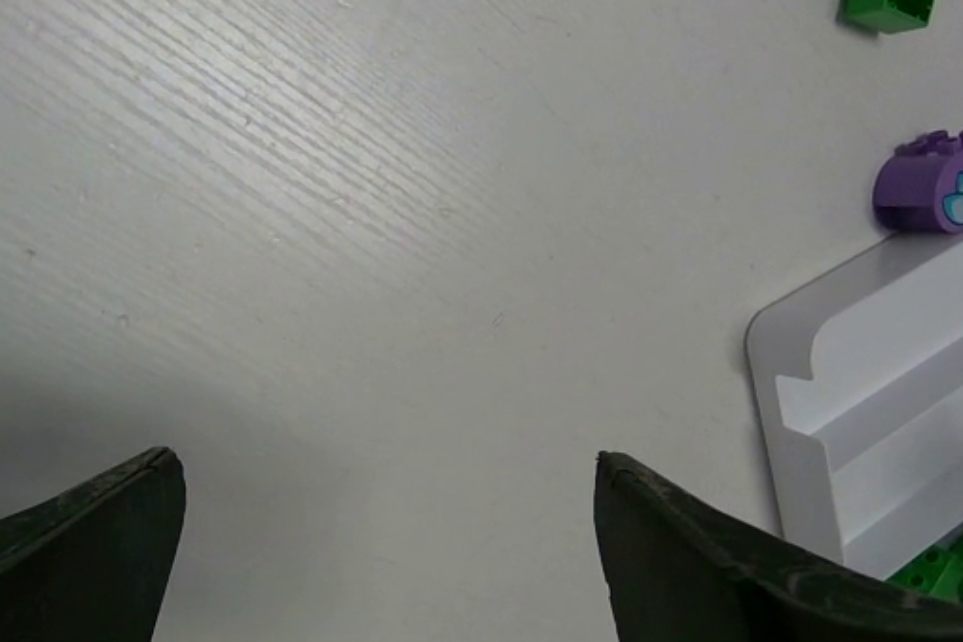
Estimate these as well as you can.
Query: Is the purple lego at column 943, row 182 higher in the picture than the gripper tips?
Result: Yes.
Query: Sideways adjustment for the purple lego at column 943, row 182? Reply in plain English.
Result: 255 mm right or so.
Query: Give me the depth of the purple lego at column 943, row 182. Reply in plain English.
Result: About 348 mm.
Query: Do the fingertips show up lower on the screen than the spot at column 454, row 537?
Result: No.
